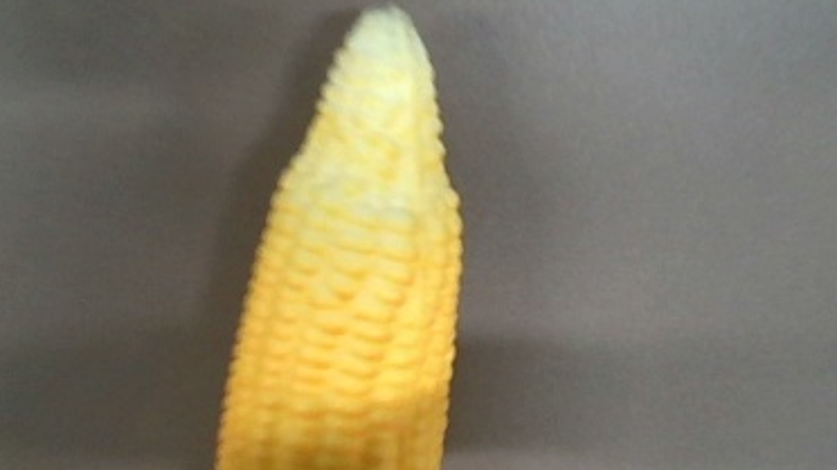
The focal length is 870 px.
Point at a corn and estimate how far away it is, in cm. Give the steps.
Pixel: (336, 394)
Endpoints: (228, 378), (447, 405)
Span in pixels = √((447 - 228)² + (405 - 378)²) = 221 px
True span ≈ 4.0 cm
Depth = focal length × true span / span in pixels = 870 × 4.0 / 221 = 15.7 cm
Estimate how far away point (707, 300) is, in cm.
19.0
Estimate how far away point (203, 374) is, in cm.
19.7
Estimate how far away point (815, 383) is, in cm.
19.6
